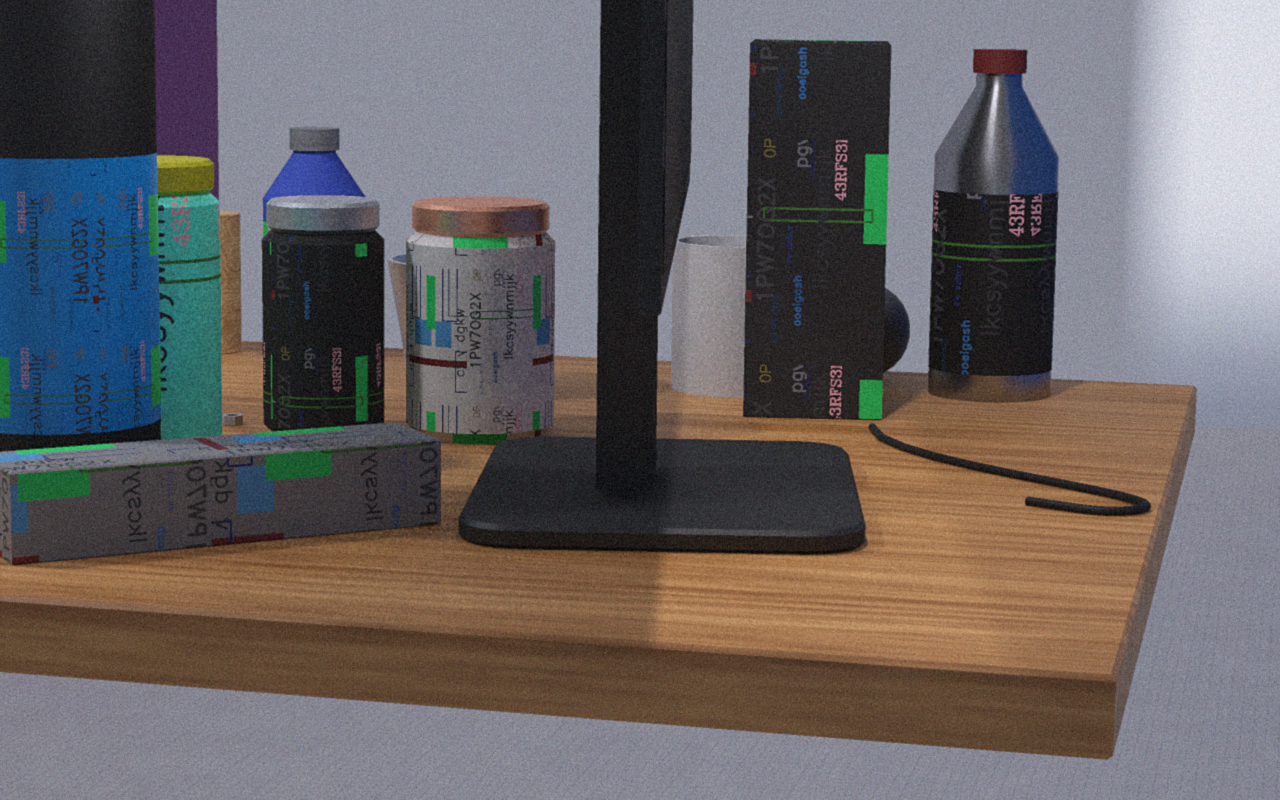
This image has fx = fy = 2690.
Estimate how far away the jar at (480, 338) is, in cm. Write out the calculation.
True size ~ 12.3 cm
Endpoints: (480, 196), (480, 443)
Size in the image = 443 - 196 = 247 px
Distance from the camera = focal length * true size / size in the image = 2690 * 12.3 / 247 = 134.0 cm
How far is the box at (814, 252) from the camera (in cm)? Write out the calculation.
True size ~ 20.0 cm
Endpoints: (811, 418), (820, 40)
Size in the image = sqrt((820 - 811)**2 + (418 - 40)**2) = 378 px
Distance from the camera = focal length * true size / size in the image = 2690 * 20.0 / 378 = 142.3 cm
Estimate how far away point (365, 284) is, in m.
1.339
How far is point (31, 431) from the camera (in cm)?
112.3
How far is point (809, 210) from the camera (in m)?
1.420
